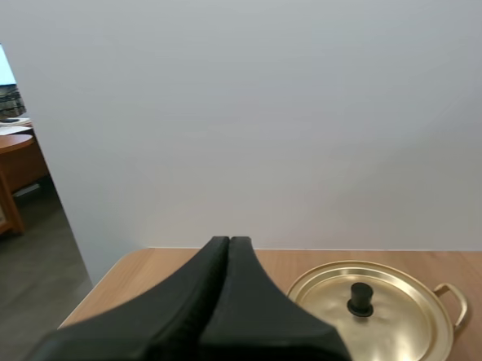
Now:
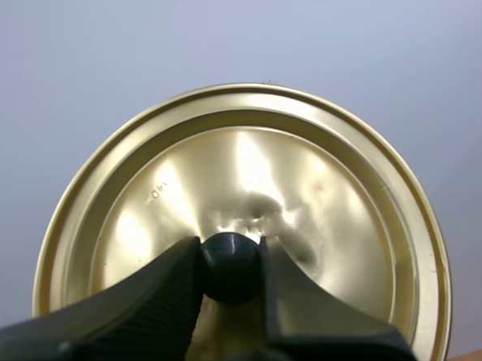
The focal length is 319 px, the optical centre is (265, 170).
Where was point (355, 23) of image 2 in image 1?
out of view
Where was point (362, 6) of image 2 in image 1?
out of view
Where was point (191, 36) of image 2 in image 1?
out of view
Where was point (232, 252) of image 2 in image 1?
moved
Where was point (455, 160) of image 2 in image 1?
out of view
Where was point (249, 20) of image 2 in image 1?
out of view
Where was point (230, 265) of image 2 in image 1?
moved
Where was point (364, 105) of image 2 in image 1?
out of view
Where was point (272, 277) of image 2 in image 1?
on the gripper
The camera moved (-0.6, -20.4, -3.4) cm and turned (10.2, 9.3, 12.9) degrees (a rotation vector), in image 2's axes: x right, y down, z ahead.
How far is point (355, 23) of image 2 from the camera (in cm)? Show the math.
Match in image 1: out of view, so can't triangulate
Depth by eye ≈ 46.2 cm
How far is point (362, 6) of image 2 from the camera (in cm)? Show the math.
Match in image 1: out of view, so can't triangulate
Depth by eye ≈ 45.8 cm
